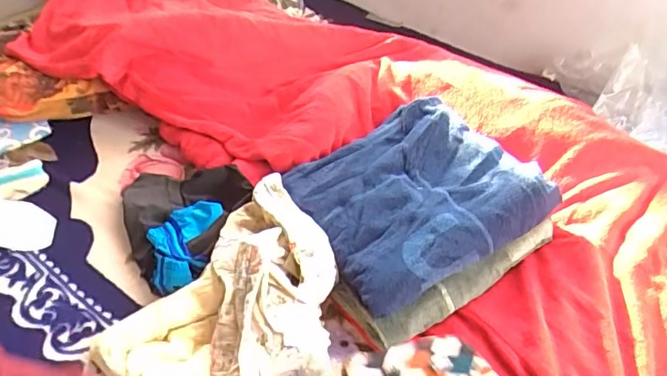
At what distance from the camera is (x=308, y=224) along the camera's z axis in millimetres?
813

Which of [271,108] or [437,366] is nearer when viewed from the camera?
[437,366]

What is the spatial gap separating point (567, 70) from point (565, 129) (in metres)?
0.30

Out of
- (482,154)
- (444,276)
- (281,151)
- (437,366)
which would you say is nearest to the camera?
(437,366)

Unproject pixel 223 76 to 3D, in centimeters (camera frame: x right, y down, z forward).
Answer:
(-22.9, -23.2, 106.9)

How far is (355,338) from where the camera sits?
79.1 cm

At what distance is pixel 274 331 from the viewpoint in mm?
687

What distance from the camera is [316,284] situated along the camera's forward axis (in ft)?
2.42

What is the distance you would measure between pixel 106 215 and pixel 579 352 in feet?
2.74

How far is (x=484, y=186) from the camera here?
0.77m

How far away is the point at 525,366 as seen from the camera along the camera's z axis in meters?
0.66

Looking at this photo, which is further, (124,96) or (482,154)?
(124,96)

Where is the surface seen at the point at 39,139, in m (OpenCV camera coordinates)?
(-0.658, -0.108, 1.146)

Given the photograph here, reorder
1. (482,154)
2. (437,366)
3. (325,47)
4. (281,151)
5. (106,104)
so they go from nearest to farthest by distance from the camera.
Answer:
(437,366), (482,154), (281,151), (325,47), (106,104)

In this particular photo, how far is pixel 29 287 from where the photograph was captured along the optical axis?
2.821 feet

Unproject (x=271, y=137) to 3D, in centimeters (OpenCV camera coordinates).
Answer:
(-11.9, -9.7, 98.2)

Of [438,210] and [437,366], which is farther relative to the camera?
[438,210]

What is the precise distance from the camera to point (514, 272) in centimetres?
75.9

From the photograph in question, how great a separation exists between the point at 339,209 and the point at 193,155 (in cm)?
41.9

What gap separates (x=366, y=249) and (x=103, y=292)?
0.46 m

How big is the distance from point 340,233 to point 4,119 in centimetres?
82.6

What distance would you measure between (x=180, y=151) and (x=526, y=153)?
69.6 cm

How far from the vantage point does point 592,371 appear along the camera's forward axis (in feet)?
2.09
